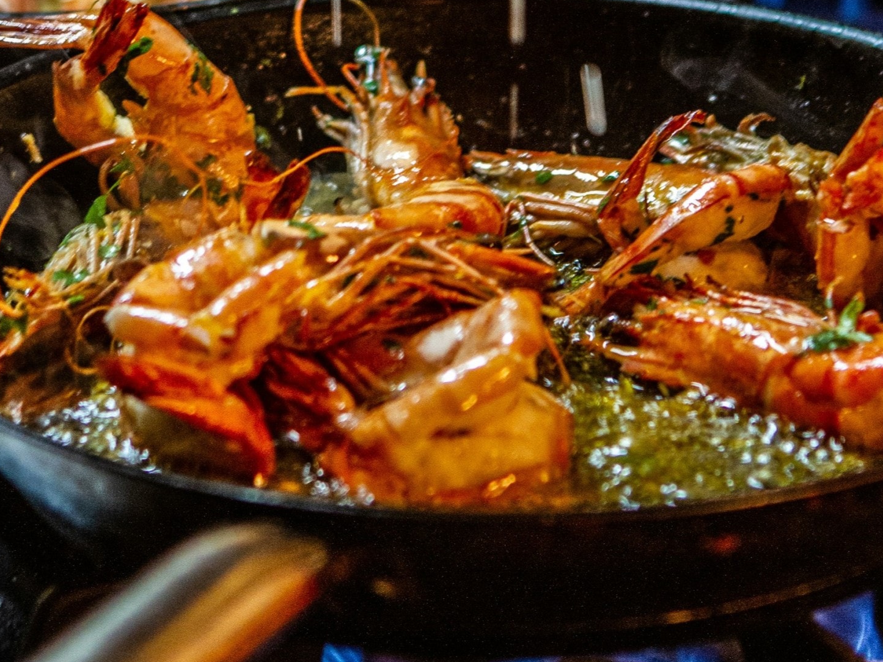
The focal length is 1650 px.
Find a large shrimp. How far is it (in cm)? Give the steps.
Location: (284, 308)
Edge pixels: (101, 367), (544, 268)
Span in pixels = √((544 - 101)² + (367 - 268)²) = 454 px
Actual span ≈ 9.4 cm
Depth = focal length × actual span / span in pixels = 1650 × 9.4 / 454 = 34.2 cm
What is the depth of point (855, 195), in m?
0.366
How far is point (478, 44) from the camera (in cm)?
47.0
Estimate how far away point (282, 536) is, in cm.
28.9
